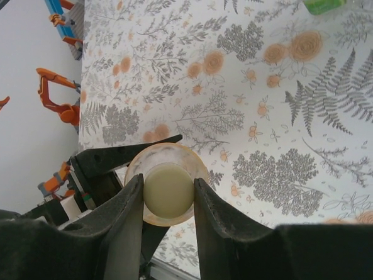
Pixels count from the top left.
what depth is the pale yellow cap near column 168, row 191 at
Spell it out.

Thirteen centimetres.

